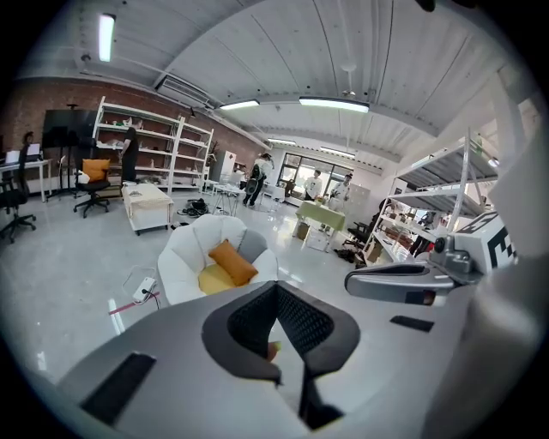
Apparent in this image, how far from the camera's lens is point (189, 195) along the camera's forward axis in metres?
3.142

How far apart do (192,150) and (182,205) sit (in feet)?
7.476

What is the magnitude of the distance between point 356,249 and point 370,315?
196.5 centimetres

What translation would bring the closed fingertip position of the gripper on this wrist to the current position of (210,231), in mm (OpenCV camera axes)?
(-509, 35, 841)

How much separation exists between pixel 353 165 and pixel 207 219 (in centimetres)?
586.4

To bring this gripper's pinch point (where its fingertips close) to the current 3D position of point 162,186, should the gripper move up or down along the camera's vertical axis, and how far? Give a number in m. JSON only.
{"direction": "up", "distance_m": 0.913}

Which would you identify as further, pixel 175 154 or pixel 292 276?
pixel 175 154

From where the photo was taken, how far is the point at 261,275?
2.959ft

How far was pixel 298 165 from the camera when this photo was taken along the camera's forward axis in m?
5.102

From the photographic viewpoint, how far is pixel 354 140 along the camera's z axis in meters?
3.172

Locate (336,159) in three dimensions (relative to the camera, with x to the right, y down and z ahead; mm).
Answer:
(2623, -2584, 4904)

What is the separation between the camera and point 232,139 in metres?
4.622

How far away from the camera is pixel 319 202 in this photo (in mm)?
2241

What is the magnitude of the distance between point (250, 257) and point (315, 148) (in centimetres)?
541.5

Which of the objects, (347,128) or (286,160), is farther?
(286,160)

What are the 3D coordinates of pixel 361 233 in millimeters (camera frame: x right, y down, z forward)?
(1951, 312, 2596)

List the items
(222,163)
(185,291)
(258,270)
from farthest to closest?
(222,163), (258,270), (185,291)

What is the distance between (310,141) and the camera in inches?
173.81

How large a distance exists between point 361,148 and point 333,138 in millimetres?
938

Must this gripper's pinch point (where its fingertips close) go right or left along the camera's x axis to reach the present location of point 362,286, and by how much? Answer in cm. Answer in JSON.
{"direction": "right", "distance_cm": 8.0}

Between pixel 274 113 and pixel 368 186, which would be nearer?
pixel 274 113

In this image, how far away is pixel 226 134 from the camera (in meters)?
4.282

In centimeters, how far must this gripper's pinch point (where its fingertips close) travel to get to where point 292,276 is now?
152.3

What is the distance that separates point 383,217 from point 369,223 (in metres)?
3.265

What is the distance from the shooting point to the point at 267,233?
8.039ft

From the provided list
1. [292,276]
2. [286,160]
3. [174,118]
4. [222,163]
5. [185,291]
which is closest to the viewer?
[185,291]

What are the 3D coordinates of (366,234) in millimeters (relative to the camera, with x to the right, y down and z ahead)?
(2075, 333, 2566)
